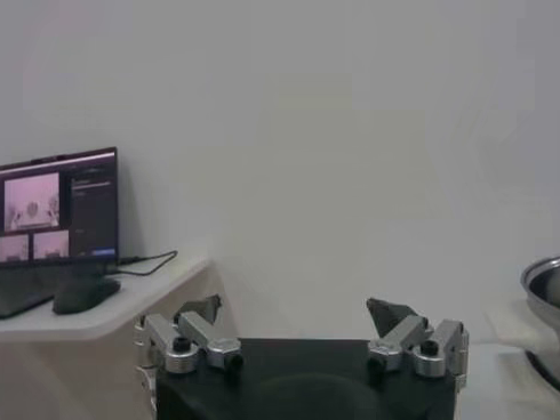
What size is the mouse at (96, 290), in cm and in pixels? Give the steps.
Real size ≈ 9.5 cm
Endpoints: (54, 301), (120, 285)
Size in pixels = √((120 - 54)² + (301 - 285)²) = 68 px
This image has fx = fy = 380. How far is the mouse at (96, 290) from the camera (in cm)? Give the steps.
Distance from the camera = focal length × real size / size in pixels = 380 × 9.5 / 68 = 53.1 cm
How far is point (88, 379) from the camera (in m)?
0.91
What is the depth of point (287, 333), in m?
0.78
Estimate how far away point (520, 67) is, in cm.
62.4
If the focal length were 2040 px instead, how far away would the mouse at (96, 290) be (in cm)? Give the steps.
Distance from the camera = focal length × real size / size in pixels = 2040 × 9.5 / 68 = 285.0 cm
